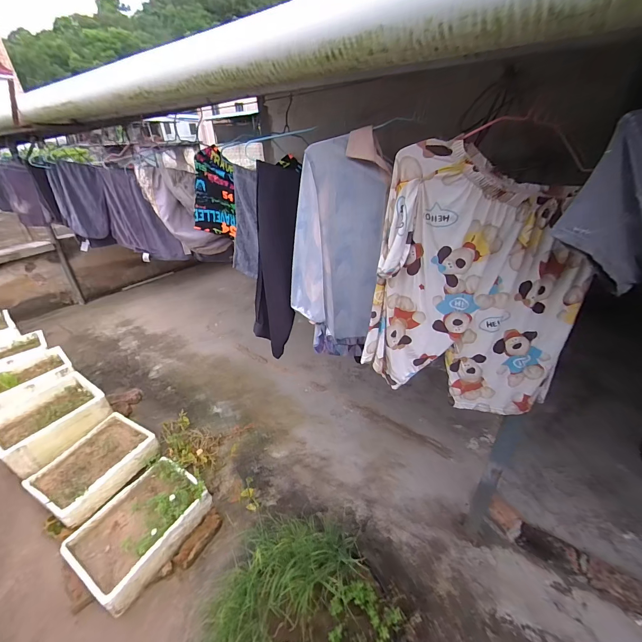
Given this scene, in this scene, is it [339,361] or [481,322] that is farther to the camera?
[339,361]

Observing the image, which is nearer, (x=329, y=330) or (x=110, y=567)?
(x=329, y=330)

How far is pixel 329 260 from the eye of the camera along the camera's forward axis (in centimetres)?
78.6

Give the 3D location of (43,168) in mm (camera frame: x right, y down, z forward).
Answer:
(-1537, -844, 1726)

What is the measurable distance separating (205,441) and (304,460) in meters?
0.601

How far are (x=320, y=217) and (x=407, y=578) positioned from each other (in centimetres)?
147.1

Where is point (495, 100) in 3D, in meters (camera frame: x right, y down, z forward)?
(0.584, -0.737, 1.042)

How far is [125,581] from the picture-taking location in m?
1.161

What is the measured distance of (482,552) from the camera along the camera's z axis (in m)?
1.364

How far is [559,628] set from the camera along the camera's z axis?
45.26 inches

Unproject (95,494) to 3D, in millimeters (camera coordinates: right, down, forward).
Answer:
(-1084, 837, 1503)

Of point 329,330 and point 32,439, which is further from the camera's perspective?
point 32,439

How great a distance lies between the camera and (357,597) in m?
1.122

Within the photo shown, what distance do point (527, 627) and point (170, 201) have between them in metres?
2.032

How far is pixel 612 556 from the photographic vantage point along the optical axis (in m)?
1.372

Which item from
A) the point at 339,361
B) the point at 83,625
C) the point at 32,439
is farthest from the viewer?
the point at 339,361

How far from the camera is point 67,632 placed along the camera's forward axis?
1197mm

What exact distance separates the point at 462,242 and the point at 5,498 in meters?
2.530

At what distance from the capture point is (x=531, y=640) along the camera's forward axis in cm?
112.8

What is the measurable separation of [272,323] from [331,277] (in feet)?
0.957

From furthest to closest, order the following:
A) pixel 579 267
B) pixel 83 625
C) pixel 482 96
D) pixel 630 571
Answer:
pixel 630 571
pixel 83 625
pixel 482 96
pixel 579 267

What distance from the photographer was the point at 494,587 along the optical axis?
124.8cm

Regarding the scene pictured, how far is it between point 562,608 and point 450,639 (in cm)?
45.8
